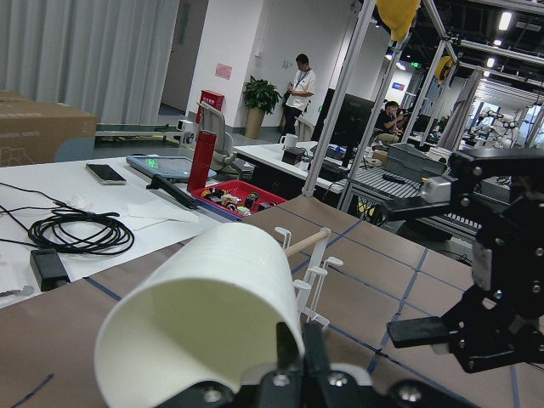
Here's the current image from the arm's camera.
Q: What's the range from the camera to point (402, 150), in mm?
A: Approximately 2404mm.
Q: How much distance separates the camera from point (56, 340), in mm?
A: 534mm from the camera.
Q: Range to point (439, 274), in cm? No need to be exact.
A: The depth is 113cm.
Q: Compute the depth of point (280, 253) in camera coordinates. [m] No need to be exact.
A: Point (280, 253) sits about 0.20m away.
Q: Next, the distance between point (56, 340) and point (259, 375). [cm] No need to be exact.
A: It comes to 51cm.
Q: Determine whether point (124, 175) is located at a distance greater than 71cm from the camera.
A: yes
